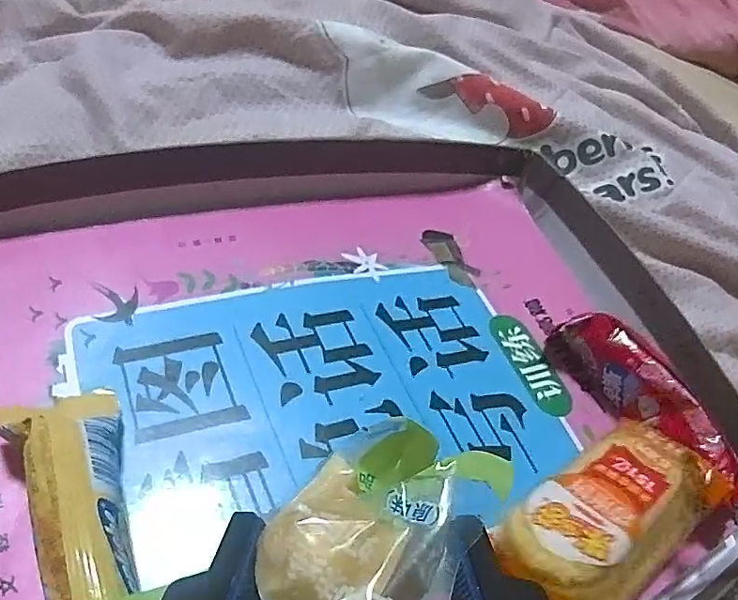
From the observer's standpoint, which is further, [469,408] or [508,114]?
[508,114]

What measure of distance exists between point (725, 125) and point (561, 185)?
0.332m

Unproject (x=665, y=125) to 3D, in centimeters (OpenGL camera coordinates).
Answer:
(25.1, 15.7, -43.7)

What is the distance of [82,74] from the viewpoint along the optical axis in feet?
0.884

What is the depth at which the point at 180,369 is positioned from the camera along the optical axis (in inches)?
7.18

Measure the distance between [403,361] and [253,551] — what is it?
0.400 feet

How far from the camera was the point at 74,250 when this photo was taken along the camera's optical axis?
20.3 centimetres

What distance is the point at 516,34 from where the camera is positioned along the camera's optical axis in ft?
1.496

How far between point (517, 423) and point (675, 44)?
3.239 ft

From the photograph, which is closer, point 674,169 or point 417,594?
point 417,594

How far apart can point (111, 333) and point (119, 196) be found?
0.209 feet

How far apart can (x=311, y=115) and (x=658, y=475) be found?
25.3 cm

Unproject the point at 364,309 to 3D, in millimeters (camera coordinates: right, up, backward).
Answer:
(-2, -4, -222)

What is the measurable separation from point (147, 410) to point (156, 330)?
0.106 ft

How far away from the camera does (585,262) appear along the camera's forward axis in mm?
276

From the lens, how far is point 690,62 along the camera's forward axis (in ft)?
2.986

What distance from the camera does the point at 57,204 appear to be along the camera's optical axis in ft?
0.669

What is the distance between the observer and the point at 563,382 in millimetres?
225

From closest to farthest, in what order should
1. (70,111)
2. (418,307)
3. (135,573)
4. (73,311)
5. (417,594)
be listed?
1. (417,594)
2. (135,573)
3. (73,311)
4. (418,307)
5. (70,111)

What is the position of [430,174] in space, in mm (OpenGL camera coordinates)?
(30, 63, -284)

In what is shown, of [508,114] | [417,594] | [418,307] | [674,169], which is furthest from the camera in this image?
[674,169]

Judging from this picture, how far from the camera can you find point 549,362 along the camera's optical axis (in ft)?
0.760

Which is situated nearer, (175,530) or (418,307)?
(175,530)
